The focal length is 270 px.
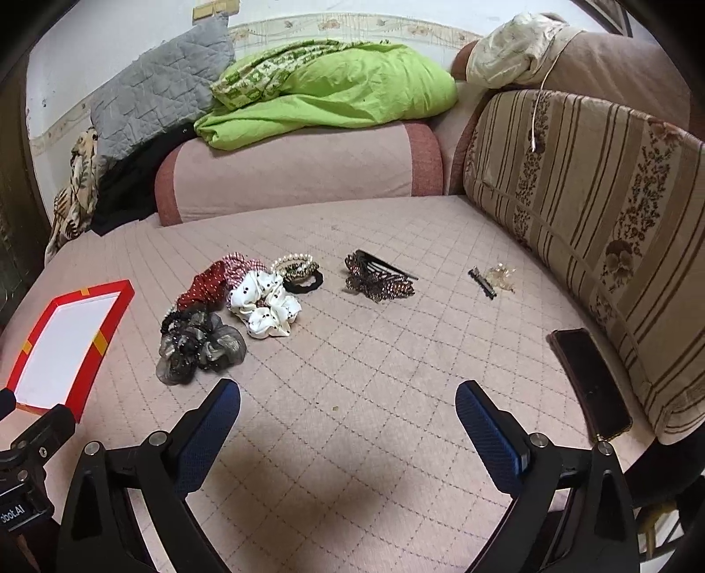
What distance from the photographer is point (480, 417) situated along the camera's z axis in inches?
3.28

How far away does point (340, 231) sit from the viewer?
47.8 cm

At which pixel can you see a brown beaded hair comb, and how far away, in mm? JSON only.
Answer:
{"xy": [379, 280], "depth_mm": 328}

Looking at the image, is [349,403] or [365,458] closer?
[365,458]

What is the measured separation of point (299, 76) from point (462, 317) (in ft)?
2.085

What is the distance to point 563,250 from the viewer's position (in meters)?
0.326

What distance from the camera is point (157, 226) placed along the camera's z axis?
596 millimetres

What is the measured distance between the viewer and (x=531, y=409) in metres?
0.204

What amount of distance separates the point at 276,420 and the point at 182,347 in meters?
0.116

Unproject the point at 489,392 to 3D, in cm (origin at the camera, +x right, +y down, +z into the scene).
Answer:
(13.6, 8.5, 22.5)

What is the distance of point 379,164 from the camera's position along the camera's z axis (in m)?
0.596

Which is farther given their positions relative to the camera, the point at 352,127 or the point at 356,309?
the point at 352,127

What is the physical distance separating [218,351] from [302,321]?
11.0 centimetres

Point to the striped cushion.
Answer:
[595, 185]

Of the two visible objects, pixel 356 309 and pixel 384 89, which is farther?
pixel 384 89

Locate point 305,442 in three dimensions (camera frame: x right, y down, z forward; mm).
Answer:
(-36, 117, 207)

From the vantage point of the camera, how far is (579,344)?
0.799 feet

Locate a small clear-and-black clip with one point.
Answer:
(491,280)

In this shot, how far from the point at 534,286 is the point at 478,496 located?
325mm

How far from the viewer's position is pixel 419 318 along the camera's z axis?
314 millimetres
